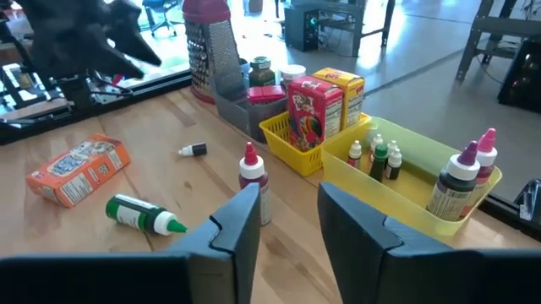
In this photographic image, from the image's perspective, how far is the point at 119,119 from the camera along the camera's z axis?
61.7 cm

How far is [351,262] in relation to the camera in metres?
0.078

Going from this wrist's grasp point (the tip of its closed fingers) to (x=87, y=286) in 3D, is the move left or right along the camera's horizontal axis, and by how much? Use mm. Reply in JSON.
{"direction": "left", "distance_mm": 34}

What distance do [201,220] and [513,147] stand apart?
2.153 metres

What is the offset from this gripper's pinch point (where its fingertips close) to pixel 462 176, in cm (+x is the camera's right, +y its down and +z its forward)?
(18.9, 0.8, 17.0)

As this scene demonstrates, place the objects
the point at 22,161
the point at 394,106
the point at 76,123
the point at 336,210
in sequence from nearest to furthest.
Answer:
the point at 336,210 → the point at 22,161 → the point at 76,123 → the point at 394,106

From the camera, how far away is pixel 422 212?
275 millimetres

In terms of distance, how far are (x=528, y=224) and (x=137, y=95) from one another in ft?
2.480

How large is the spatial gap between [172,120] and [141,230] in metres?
0.297

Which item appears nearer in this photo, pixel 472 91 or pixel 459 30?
pixel 472 91

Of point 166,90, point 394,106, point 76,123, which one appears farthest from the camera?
point 394,106

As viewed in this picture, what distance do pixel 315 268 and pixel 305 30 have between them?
357.3 centimetres

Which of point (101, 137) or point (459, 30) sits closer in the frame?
point (101, 137)

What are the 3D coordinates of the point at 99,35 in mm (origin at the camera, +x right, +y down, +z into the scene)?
(-200, -136, 322)

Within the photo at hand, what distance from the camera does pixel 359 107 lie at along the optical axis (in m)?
0.420

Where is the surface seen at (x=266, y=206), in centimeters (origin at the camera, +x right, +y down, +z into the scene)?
(-0.2, 6.9, 33.9)

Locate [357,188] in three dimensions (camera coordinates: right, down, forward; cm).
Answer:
(11.2, 4.9, 34.6)

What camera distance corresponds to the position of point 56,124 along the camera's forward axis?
1.963ft

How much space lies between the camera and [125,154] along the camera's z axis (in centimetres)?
46.7

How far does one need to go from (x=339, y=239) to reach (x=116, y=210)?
0.347 meters

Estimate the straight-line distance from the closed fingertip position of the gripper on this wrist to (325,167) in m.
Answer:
0.283

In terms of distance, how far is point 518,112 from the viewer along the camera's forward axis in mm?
2047

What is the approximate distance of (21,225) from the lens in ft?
1.247

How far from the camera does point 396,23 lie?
433.6 centimetres

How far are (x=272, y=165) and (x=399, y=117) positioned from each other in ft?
6.505

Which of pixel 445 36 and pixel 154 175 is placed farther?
pixel 445 36

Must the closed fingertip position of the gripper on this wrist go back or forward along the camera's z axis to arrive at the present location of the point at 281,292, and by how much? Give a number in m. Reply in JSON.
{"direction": "forward", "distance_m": 0.174}
